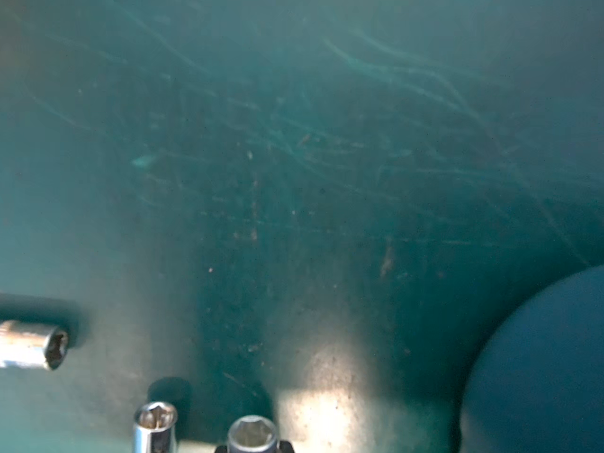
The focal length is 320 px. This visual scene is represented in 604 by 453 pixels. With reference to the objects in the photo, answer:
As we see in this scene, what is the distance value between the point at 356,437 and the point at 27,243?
0.107 metres

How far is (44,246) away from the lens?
0.074 meters

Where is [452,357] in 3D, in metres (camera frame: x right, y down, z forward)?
(0.042, 0.036, 0.097)

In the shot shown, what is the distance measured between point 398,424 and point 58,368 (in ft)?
0.335

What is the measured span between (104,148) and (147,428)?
0.239 feet

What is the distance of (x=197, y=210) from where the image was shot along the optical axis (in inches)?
3.11

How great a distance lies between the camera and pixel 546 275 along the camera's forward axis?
97 mm

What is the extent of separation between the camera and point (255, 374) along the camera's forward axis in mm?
88

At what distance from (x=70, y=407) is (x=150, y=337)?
0.109 feet

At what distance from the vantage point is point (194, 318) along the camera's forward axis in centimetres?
8.3

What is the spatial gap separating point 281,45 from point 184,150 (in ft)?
0.105

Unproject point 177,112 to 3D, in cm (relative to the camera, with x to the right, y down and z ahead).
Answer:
(-3.0, -2.6, 7.5)

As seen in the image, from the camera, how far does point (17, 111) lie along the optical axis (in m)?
0.069

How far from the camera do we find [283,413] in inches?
3.61

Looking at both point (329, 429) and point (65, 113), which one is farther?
point (329, 429)

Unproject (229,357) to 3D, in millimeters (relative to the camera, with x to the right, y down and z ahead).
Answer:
(-21, 35, 86)

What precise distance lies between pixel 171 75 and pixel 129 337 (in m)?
0.065

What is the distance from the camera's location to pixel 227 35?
0.075m

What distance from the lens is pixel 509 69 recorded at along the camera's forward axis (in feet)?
0.283

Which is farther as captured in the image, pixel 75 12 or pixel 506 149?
pixel 506 149
